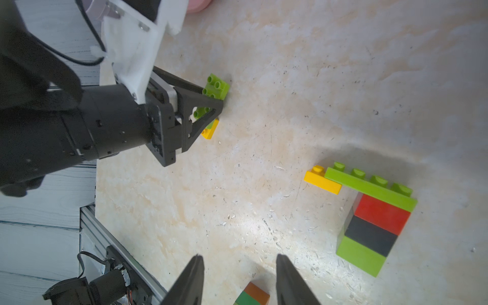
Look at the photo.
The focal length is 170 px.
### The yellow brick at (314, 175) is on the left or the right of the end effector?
Easy: right.

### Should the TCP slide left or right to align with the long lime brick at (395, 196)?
I'd say right.

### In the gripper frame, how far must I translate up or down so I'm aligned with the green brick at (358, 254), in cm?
Go 4.4 centimetres down.

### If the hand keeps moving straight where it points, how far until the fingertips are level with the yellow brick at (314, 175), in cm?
About 7.9 centimetres along the axis.

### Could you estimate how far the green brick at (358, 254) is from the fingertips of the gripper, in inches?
roughly 4.5 inches

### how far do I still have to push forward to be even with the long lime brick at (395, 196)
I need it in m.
Roughly 0.047 metres.

